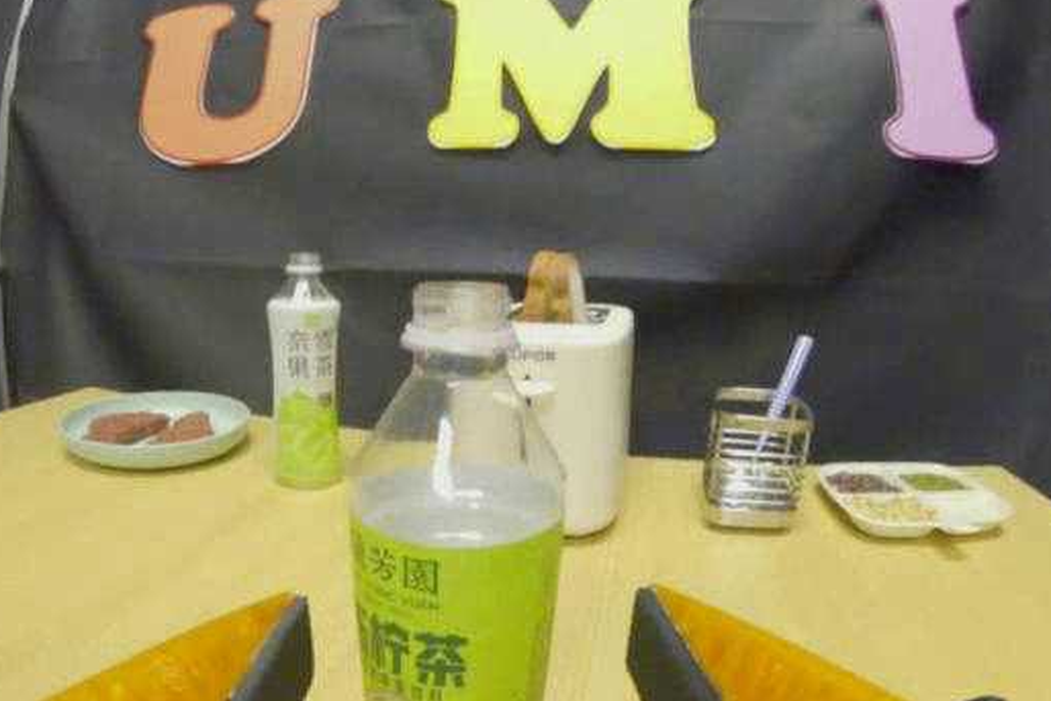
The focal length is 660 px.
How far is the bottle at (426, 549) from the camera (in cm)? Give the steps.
Real span ≈ 5.2 cm
Opposite edges: (354, 549), (559, 549)
Span in pixels = 559 − 354 = 205 px
Distance from the camera = focal length × real span / span in pixels = 660 × 5.2 / 205 = 16.7 cm
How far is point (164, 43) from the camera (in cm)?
82.7
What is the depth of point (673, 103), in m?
0.666
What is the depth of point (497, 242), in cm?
73.2
